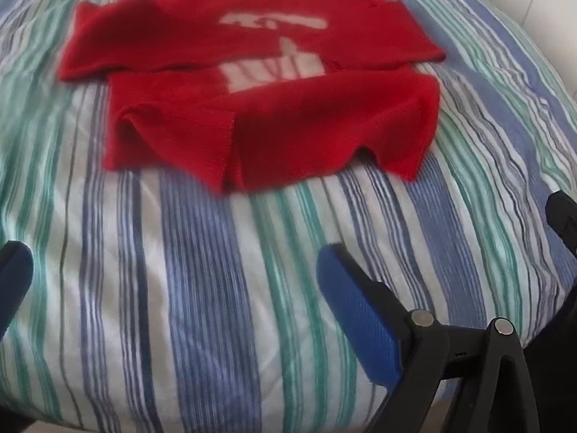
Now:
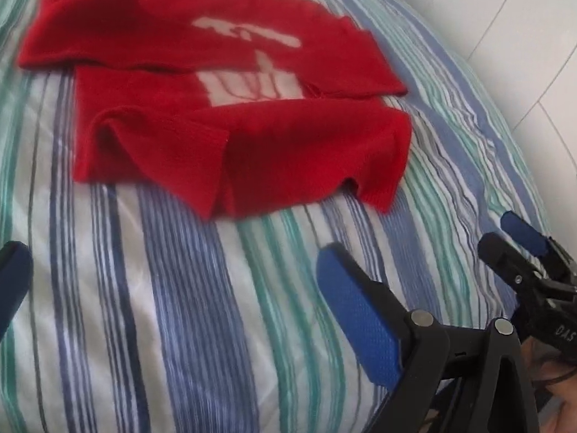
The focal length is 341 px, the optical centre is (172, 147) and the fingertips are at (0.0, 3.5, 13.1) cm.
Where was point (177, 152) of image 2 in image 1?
[184, 137]
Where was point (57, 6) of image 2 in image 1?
[87, 25]
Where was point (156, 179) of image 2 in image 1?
[173, 162]
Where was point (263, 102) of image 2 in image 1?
[276, 84]
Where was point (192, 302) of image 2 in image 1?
[200, 268]
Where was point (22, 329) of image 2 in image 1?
[52, 289]
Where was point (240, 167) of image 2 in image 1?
[251, 146]
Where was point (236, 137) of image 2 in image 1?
[245, 118]
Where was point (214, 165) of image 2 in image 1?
[221, 145]
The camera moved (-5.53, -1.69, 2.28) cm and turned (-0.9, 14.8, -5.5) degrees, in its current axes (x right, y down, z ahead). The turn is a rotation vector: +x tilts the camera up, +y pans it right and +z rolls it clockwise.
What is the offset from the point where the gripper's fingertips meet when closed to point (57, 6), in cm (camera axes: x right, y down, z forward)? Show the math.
Same point in image 1: (87, 25)
Lens distortion: too large to triangulate
Depth ≈ 27.4 cm
Right of the camera ≈ -10.3 cm
Down from the camera ≈ -12.6 cm
From the fingertips = (right, down, depth) - fingertips = (-10.3, -12.6, 27.4) - (0.0, 3.5, 13.1) = (-10.3, -16.1, 14.3) cm
Between the fingers? no
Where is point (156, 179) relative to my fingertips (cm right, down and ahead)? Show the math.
Same point in image 1: (173, 162)
Lens distortion: small
Corrected for the turn = (173, 162) rotated by (0.9, -14.8, 5.5) degrees = (82, 153)
Parallax in x = 82 - 156 = -74 px
Pixels from centre = 82 - 172 = -90 px
Depth = (focal length · move right - pixels from centre · move ahead) / parallax = (341 · (-5.53) - (-90) · 2.28) / (-74) = (-1885.73 - (-205.2)) / (-74) = -1680.53 / (-74) = 22.7 cm
Right of the camera = (x - centre x) · depth / focal length = (156 - 172) · 22.7 / 341 = -1.1 cm
Down from the camera = (y - centre y) · depth / focal length = (179 - 147) · 22.7 / 341 = 2.1 cm
From the fingertips = (right, down, depth) - fingertips = (-1.1, 2.1, 22.7) - (0.0, 3.5, 13.1) = (-1.1, -1.4, 9.6) cm
Between the fingers? no
